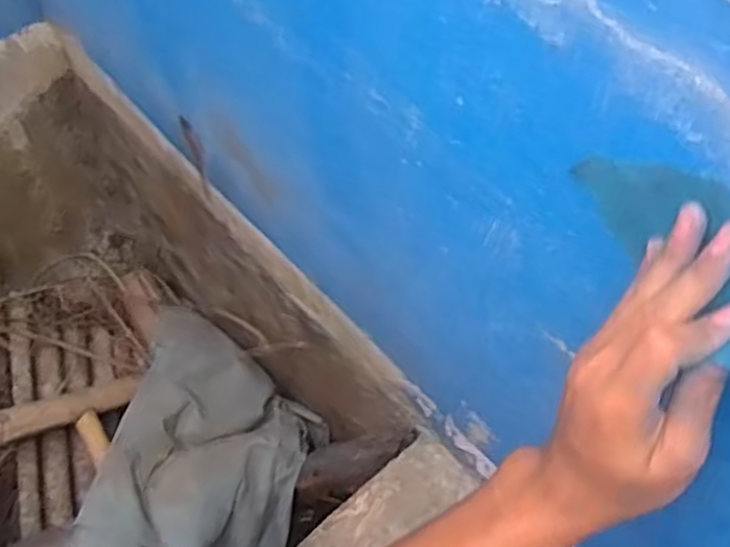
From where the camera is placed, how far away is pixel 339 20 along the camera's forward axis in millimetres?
497

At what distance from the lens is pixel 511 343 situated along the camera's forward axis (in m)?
0.582

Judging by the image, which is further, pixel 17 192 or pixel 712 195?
pixel 17 192

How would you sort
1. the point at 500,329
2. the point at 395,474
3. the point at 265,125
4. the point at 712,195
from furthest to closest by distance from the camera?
the point at 395,474
the point at 265,125
the point at 500,329
the point at 712,195

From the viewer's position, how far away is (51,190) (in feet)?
4.348

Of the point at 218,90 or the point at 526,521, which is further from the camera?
the point at 218,90

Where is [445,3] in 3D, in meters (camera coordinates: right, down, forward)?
(0.039, -0.132, 0.403)

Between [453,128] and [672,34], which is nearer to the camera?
[672,34]

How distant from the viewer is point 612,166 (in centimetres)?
37.5

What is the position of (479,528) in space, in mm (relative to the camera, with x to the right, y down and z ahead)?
(59, 131, 410)

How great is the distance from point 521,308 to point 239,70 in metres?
0.317

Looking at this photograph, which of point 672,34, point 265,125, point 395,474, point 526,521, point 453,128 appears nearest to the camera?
point 672,34

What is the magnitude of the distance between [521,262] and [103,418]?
3.495 ft

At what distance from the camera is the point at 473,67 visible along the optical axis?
16.44 inches

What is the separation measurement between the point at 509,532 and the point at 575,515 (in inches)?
1.36

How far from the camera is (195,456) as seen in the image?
1.187 m

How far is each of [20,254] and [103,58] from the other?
474 millimetres

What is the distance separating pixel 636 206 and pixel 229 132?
523 mm

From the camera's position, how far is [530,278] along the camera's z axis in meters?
0.506

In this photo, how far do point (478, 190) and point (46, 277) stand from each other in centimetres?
112.1

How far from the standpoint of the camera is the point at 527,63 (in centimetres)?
38.1

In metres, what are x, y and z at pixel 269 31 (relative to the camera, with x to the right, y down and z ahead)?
(-0.067, -0.171, 0.581)

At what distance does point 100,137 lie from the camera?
135.4 centimetres
